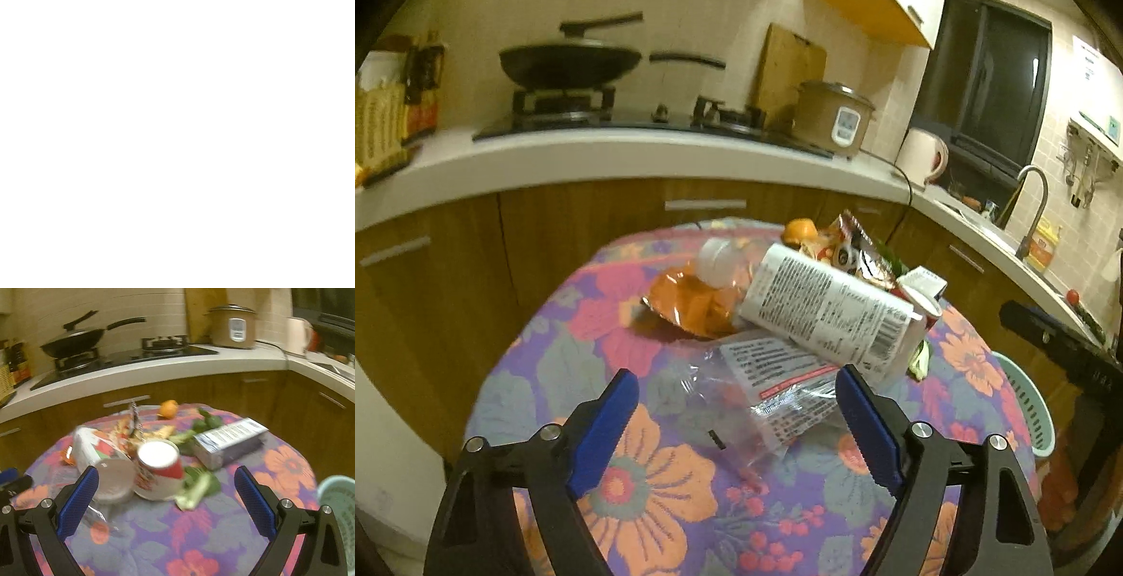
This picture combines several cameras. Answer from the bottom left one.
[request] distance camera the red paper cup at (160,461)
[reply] 19.4 centimetres.
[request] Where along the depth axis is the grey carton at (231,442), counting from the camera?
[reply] 26.2 centimetres.
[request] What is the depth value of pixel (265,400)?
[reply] 68.7 centimetres.
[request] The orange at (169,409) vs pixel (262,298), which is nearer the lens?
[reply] The orange at (169,409).
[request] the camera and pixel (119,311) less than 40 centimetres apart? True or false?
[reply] False.
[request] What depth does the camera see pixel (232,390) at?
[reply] 59.8 centimetres.
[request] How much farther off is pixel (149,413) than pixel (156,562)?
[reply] 29.0 centimetres.
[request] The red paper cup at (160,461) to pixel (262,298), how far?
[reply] 140.1 centimetres.
